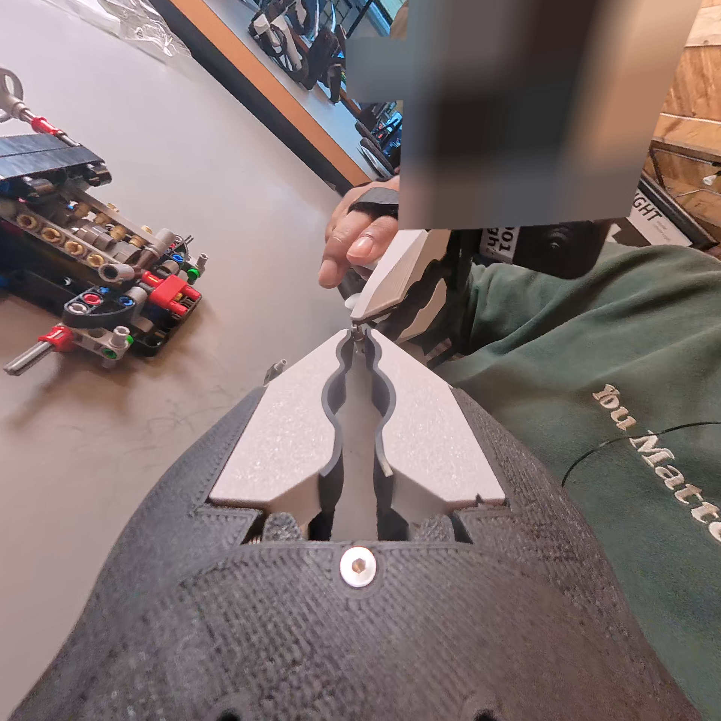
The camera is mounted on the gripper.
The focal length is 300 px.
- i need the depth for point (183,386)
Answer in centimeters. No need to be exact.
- 16 centimeters.
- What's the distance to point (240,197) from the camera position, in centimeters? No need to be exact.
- 32 centimeters.
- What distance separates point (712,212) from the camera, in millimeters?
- 3727 millimeters.
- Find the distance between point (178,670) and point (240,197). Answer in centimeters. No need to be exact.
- 37 centimeters.
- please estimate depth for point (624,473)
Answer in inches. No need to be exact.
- 8 inches.
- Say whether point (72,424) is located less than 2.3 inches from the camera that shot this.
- Nope.
